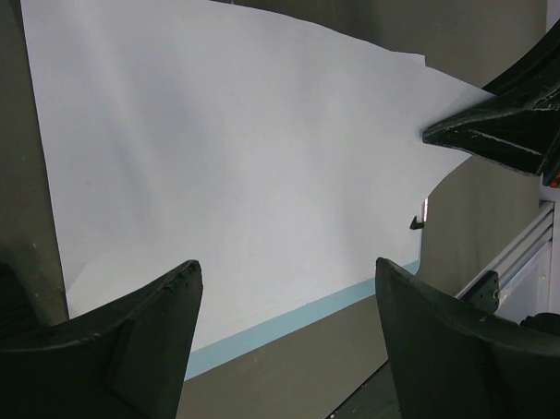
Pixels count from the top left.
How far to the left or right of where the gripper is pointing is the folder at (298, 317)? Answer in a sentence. The lateral shift required before the jaws line up with the folder at (298, 317) is 0.4 inches to the right.
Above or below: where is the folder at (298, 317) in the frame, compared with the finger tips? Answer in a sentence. The folder at (298, 317) appears below the finger tips in the frame.
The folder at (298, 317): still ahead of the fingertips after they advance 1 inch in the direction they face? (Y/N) Y.
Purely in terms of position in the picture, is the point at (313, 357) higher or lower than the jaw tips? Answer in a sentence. The point at (313, 357) is lower in the picture.
